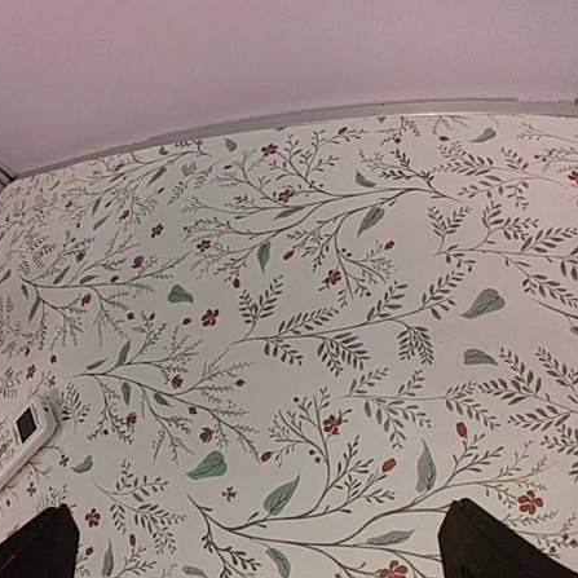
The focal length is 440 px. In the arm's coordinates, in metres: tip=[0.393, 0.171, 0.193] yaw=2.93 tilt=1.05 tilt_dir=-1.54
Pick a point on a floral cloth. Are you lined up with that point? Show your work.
Floral cloth: at (299, 336)
Where the gripper would land if it went straight down: (372, 543)
Error right in the image ≈ -0.036 m
Error up in the image ≈ 0.151 m
Image right, in the arm's axes = (cos(yaw), sin(yaw)) = (cos(2.93), sin(2.93)) = (-0.978, 0.210)
Image up, in the arm's axes = (-sin(yaw), cos(yaw)) = (-0.210, -0.978)
Move = error right × image right + error up × image up = -0.036 × (-0.978, 0.210) + 0.151 × (-0.210, -0.978) = (0.003, -0.155) m
New position = tip + move = (0.393, 0.171) + (0.003, -0.155) = (0.396, 0.016) m
Distance to move = √(0.003² + (-0.155)²) = 0.155 m
Lined up (within 0.02 m)? 0.155 ≥ 0.02, so no
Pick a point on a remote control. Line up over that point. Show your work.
Remote control: at (26, 432)
Where the gripper would land if it went straight down: (372, 543)
Error right in the image ≈ -0.312 m
Error up in the image ≈ 0.102 m
Image right, in the arm's axes = (cos(yaw), sin(yaw)) = (cos(2.93), sin(2.93)) = (-0.978, 0.210)
Image up, in the arm's axes = (-sin(yaw), cos(yaw)) = (-0.210, -0.978)
Move = error right × image right + error up × image up = -0.312 × (-0.978, 0.210) + 0.102 × (-0.210, -0.978) = (0.284, -0.165) m
New position = tip + move = (0.393, 0.171) + (0.284, -0.165) = (0.677, 0.006) m
Distance to move = √(0.284² + (-0.165)²) = 0.328 m
Lined up already (within 0.02 m)? 0.328 ≥ 0.02, so no
